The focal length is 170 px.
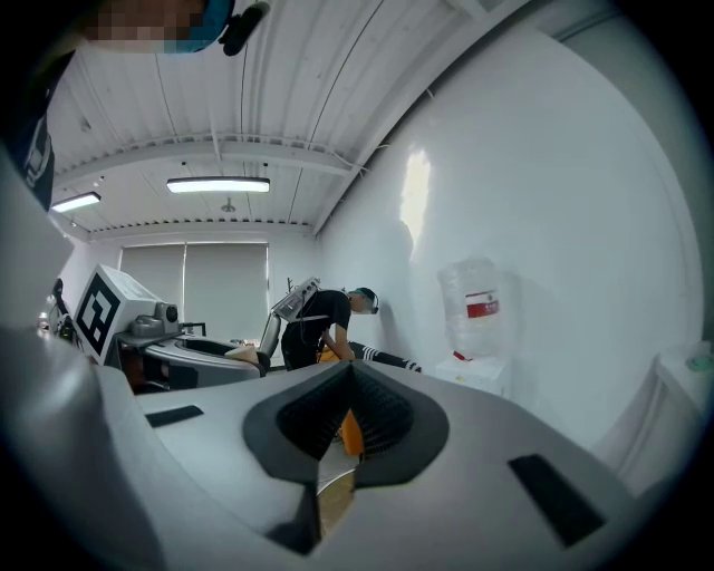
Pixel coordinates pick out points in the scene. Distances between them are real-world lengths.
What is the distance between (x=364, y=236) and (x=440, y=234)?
3.426 ft

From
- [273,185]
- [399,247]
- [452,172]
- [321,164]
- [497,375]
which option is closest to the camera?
[497,375]

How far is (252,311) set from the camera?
9.453 ft

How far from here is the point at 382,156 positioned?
62.59 inches

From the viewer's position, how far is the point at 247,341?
8.859ft

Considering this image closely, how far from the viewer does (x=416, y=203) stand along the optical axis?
4.061 feet

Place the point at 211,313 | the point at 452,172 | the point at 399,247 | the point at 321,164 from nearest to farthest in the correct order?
1. the point at 452,172
2. the point at 399,247
3. the point at 321,164
4. the point at 211,313

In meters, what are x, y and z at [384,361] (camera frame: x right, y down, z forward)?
(0.292, 0.800, 1.524)

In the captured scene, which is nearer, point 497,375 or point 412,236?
point 497,375

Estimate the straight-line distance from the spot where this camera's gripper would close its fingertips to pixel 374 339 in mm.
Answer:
1815

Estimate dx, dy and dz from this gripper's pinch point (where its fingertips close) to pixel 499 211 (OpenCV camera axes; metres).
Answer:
(0.784, -0.420, 0.593)

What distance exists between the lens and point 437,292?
110.1 cm

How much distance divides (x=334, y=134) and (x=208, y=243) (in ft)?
9.911

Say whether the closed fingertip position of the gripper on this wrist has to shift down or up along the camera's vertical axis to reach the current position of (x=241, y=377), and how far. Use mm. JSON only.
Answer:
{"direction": "down", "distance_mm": 22}

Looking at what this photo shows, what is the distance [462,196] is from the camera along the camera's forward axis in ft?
2.918

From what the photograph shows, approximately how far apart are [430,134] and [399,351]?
187.2 cm

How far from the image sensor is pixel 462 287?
681mm

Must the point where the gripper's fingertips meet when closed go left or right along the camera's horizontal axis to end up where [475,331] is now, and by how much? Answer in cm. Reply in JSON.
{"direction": "right", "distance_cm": 53.8}

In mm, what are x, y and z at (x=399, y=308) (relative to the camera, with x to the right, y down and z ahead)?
(407, 256, 1455)

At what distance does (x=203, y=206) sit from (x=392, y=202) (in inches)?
118.12

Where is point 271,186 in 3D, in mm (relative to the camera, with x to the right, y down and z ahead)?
(-1209, -1363, 2140)

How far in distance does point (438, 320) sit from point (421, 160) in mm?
1262

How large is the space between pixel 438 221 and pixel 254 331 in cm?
332.7

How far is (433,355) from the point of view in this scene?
1.112 meters

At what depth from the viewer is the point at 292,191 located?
2334 millimetres

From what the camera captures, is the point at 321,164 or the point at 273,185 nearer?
the point at 321,164

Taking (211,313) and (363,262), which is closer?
(363,262)
